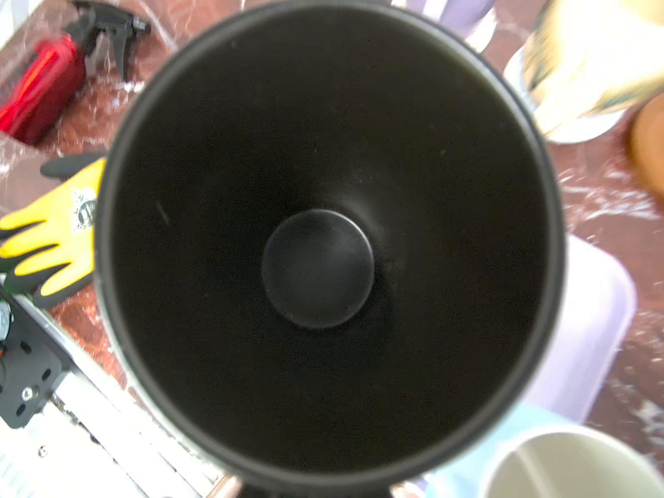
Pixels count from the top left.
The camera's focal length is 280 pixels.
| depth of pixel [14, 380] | 9.4 in |
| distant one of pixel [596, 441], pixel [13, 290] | Pixel [13, 290] |
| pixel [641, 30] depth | 7.4 in |
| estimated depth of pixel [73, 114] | 12.0 in |
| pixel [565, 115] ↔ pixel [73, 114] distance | 18.9 in |
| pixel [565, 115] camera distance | 8.5 in |
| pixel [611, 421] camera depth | 9.0 in |
